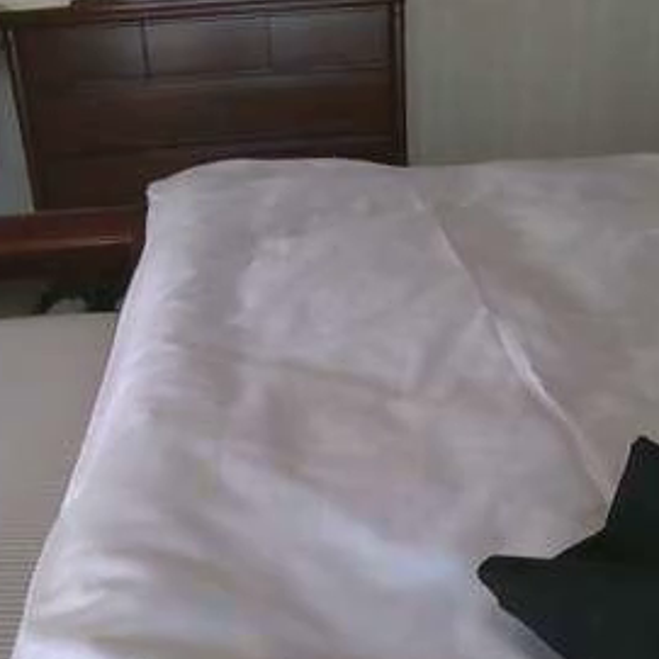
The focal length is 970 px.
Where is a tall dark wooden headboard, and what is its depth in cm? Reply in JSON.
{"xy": [137, 88], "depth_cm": 278.9}
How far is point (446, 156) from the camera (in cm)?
339.6
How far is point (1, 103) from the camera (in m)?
2.968
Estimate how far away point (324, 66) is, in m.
2.805
